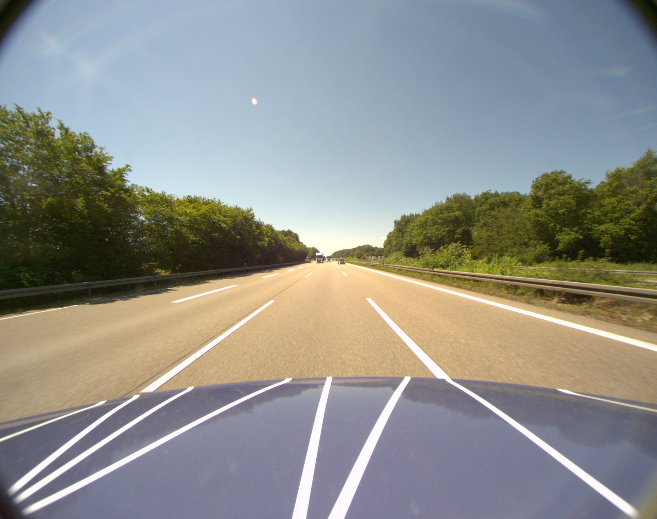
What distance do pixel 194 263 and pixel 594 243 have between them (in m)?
59.3

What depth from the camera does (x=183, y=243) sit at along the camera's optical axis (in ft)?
67.8

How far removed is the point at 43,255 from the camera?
1017 cm

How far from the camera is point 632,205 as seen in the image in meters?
34.2

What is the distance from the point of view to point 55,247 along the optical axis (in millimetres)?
11003

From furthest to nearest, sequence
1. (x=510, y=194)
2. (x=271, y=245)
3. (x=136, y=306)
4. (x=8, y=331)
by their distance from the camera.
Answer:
(x=510, y=194) > (x=271, y=245) > (x=136, y=306) > (x=8, y=331)

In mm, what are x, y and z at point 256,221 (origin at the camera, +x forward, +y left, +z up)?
(38869, 12433, 6897)

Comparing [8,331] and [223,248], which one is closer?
[8,331]

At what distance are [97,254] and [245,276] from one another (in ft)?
37.7

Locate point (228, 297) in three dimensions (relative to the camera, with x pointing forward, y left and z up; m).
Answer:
(10.52, 4.62, -1.63)

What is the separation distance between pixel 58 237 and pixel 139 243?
5.40m

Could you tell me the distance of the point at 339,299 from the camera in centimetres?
931

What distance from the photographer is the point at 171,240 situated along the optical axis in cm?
1943

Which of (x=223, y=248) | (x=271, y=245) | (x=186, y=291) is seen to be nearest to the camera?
(x=186, y=291)

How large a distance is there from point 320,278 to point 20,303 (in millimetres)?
15417

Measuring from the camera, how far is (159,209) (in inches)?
623

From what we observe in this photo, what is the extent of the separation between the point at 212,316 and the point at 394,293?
7196mm

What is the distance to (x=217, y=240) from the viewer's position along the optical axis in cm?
2676

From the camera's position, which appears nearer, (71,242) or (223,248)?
(71,242)

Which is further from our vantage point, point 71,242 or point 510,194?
point 510,194

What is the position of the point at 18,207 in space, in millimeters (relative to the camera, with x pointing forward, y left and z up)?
(10473, 14116, 2469)

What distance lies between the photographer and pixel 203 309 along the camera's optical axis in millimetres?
8080

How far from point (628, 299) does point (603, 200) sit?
160 feet
